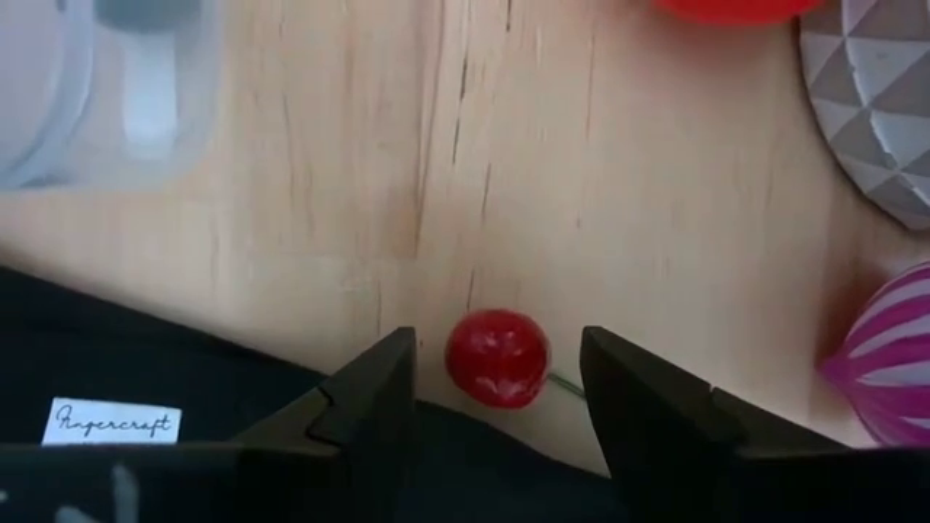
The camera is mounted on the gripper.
After an up-down flip of the picture, where would the small red cherry located at (496, 358) sit relative to the magenta striped ball: right or left?
1: left
2: right
1
From the middle of the image, which direction, left or right, should a sideways sweep go so that it meets the magenta striped ball on its way to the border?
1: left
2: right
2
